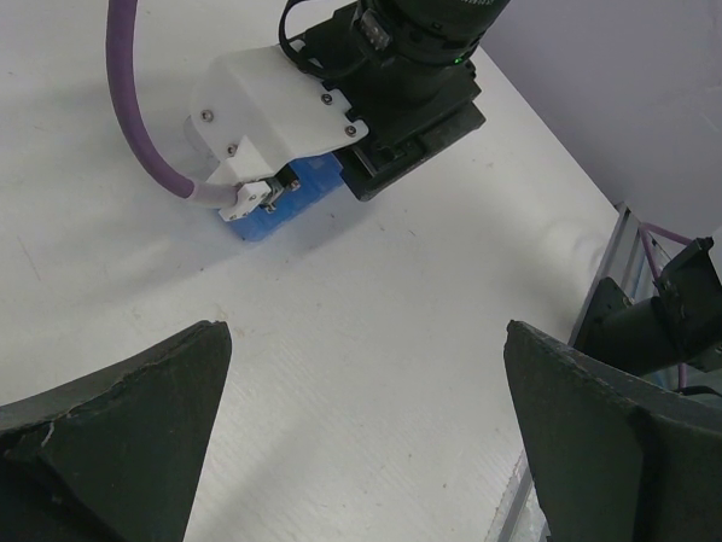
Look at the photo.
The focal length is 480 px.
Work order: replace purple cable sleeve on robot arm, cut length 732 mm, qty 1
### At what distance from the camera does the glossy white mount at 279,102 appear, in cm? Reply in plain English.
About 21.4 cm from the camera.

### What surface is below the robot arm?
It is a plain, pale surface with a few scuffs and specks.

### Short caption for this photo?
Robot arm over a blue object

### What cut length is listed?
732 mm

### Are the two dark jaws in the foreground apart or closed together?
apart

